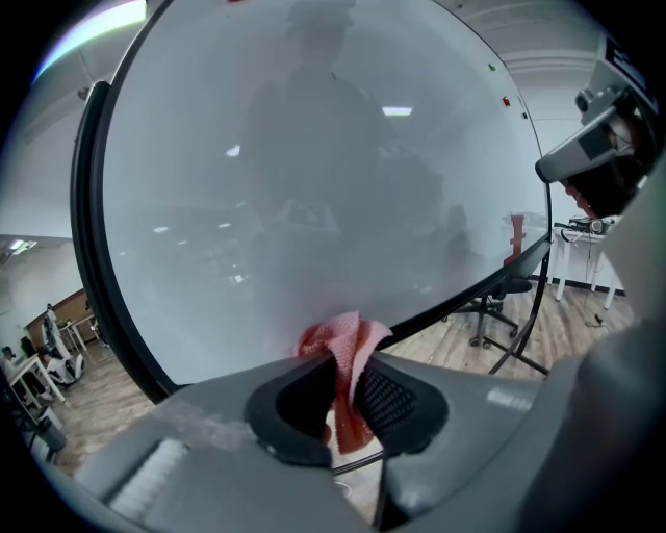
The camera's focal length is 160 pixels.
(1) what is distance of point (374, 153) to the camera
1. 356 millimeters
2. 99 millimeters
3. 188 millimeters
Solution: 2
(2) How far into the scene is point (337, 269), counting from the camera?
1. 212 millimeters
2. 110 millimeters
Solution: 2
(3) How far do you reckon point (196, 229) is from point (198, 313)?
1. 57 millimeters
2. 30 millimeters
Solution: 1
(4) What depth does the camera see point (227, 155) at?
1. 72 millimeters
2. 121 millimeters
3. 203 millimeters
Solution: 1
(5) Along the viewing direction, how far away is point (198, 313)?
1. 145 millimeters
2. 50 millimeters
3. 85 millimeters
Solution: 3
(6) camera to point (470, 267) distance pls
1. 336 millimeters
2. 161 millimeters
3. 704 millimeters
4. 1473 millimeters
Solution: 2
